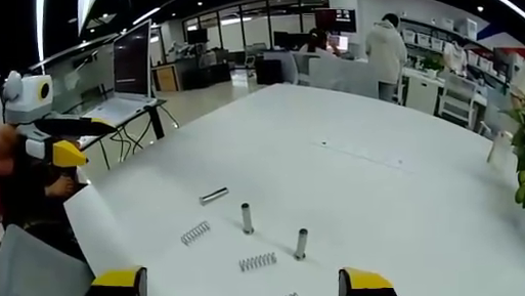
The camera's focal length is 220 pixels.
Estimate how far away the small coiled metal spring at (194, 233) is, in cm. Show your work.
Actual size ≈ 5.6 cm
Endpoints: (182, 242), (209, 223)
Size in pixels = √((209 - 182)² + (242 - 223)²) = 33 px
Depth = focal length × actual size / size in pixels = 220 × 5.6 / 33 = 37.3 cm
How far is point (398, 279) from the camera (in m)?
0.222
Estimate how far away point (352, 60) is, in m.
1.050
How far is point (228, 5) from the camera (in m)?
4.671
